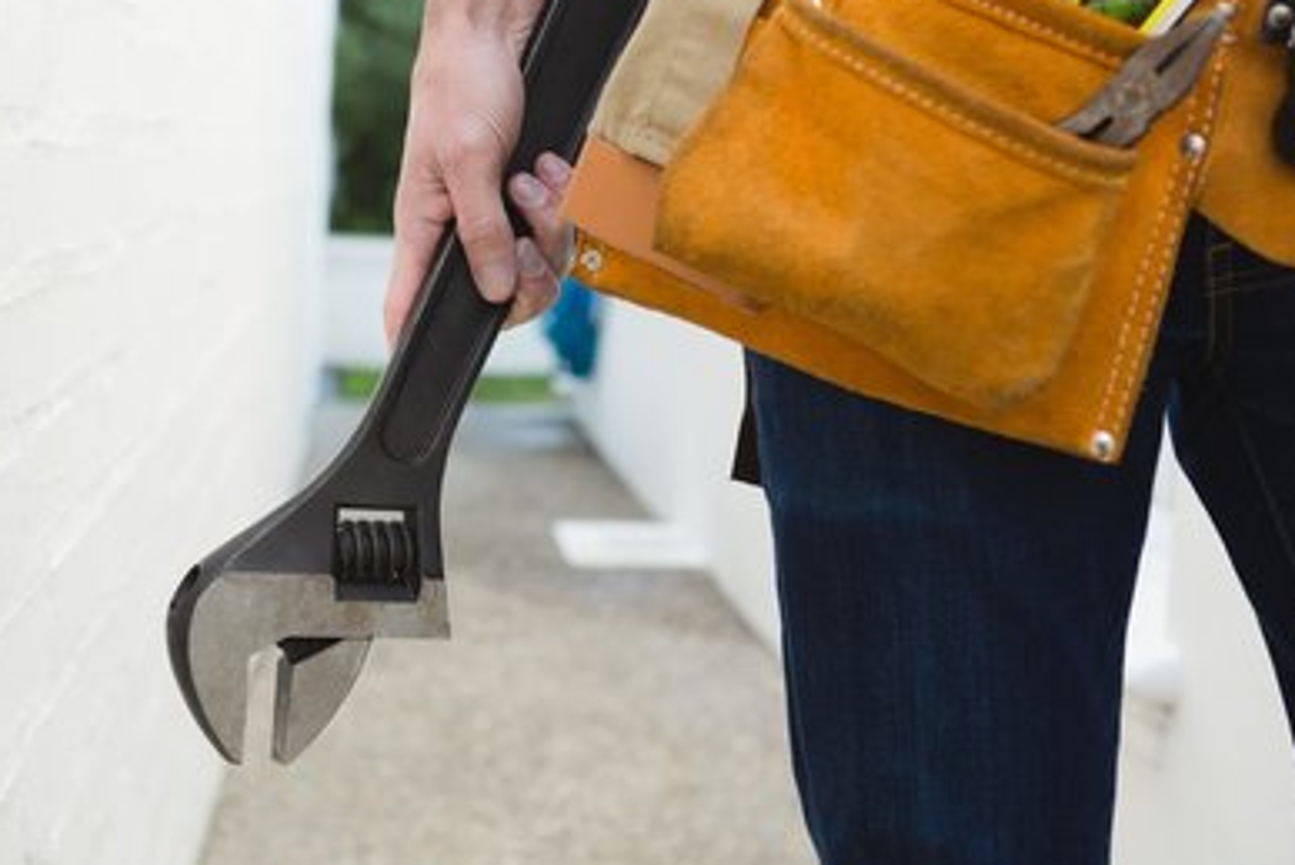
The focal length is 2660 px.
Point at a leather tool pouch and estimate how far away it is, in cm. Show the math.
Position in the image: (916, 195)
Opposite edges: (595, 141), (1169, 268)
Span in the image = sqrt((1169 - 595)**2 + (268 - 141)**2) = 588 px
Real span ~ 23.0 cm
Distance = focal length * real span / span in the image = 2660 * 23.0 / 588 = 104.0 cm
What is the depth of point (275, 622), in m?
1.228
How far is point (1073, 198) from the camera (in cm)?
102.8
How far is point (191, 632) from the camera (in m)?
1.209
